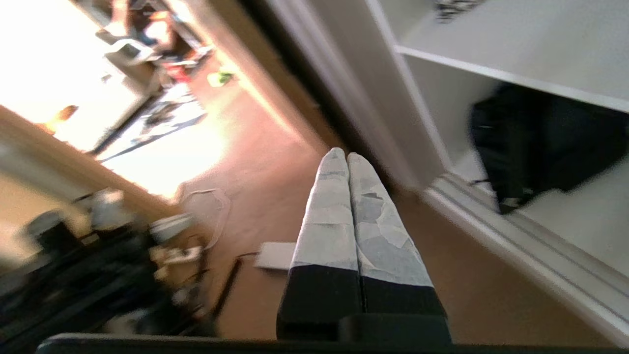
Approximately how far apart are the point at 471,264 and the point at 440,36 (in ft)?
1.91

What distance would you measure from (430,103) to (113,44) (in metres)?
3.18

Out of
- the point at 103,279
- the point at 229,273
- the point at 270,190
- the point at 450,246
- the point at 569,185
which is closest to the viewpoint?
the point at 103,279

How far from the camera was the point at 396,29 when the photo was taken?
0.62 meters

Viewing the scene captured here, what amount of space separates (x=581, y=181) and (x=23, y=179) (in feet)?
5.85

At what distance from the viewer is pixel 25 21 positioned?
256.8 cm

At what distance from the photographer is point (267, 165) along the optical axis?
1598mm

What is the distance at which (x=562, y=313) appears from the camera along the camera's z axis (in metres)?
0.67

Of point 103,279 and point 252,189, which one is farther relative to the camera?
point 252,189

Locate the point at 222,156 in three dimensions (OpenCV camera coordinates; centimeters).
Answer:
(-56.5, -13.4, 190.3)

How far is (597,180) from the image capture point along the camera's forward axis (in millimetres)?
705

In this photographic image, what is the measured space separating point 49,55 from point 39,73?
0.19m

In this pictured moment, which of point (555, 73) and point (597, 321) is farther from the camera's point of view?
point (597, 321)

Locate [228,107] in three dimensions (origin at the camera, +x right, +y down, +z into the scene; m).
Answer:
(-0.638, -0.512, 2.276)

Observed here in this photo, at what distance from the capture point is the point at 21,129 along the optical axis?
44.14 inches

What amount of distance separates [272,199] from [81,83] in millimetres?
2646

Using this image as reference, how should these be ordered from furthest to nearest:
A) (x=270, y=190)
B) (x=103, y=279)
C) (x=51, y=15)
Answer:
1. (x=51, y=15)
2. (x=270, y=190)
3. (x=103, y=279)

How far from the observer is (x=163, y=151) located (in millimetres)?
2475

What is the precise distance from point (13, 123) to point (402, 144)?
133.8 centimetres

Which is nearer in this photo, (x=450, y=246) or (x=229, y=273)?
(x=450, y=246)

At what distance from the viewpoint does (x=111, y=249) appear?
48.4cm

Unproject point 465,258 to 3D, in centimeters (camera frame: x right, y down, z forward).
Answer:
(40.1, 21.4, 84.3)

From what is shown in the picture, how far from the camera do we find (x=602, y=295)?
60.3cm
